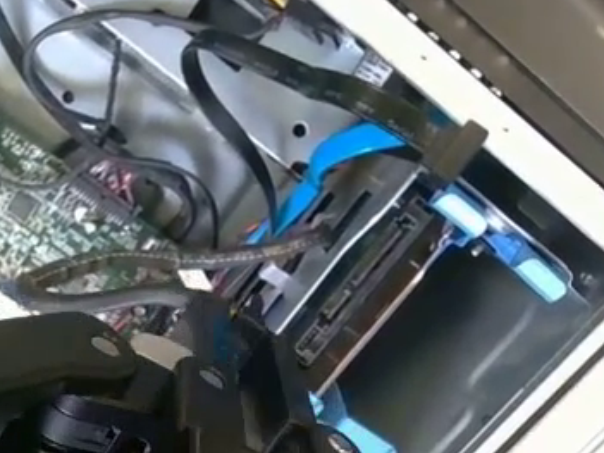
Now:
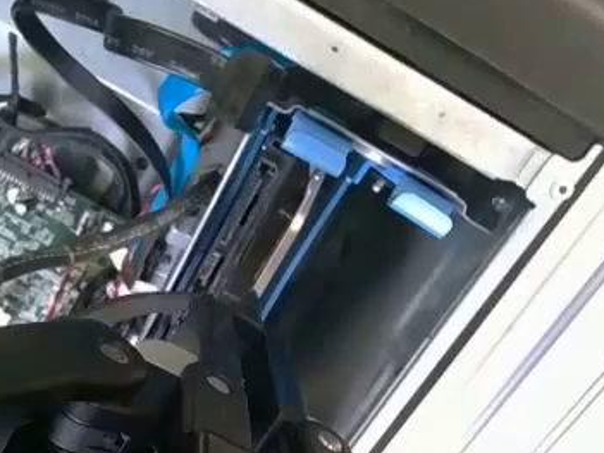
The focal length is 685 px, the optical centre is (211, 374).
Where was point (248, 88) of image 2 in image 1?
[463, 155]
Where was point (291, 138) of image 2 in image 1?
[446, 199]
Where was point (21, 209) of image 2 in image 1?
[89, 228]
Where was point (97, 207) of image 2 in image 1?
[160, 236]
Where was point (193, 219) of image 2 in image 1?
[296, 258]
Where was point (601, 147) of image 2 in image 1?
out of view
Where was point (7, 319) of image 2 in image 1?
hidden
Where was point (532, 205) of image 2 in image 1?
out of view
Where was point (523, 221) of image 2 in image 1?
out of view
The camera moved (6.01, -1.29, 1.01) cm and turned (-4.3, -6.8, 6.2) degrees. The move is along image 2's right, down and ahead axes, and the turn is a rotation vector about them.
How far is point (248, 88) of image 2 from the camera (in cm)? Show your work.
In image 1: (463, 155)
Lens distortion: small
Corrected for the turn = (463, 155) rotated by (4.3, 6.8, -6.2) degrees = (538, 51)
Parallax in x = 538 - 248 = 290 px
Pixels from centre = 538 - 211 = 327 px
Depth = (focal length * move right - pixels from centre * move ahead) / parallax = (685 * 6.01 - 327 * 1.01) / 290 = (4116.85 - 330.27) / 290 = 3786.58 / 290 = 13.1 cm
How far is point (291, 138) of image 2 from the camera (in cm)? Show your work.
In image 1: (446, 199)
Lens distortion: small
Corrected for the turn = (446, 199) rotated by (4.3, 6.8, -6.2) degrees = (523, 102)
Parallax in x = 523 - 291 = 232 px
Pixels from centre = 523 - 211 = 312 px
Depth = (focal length * move right - pixels from centre * move ahead) / parallax = (685 * 6.01 - 312 * 1.01) / 232 = (4116.85 - 315.12) / 232 = 3801.73 / 232 = 16.4 cm
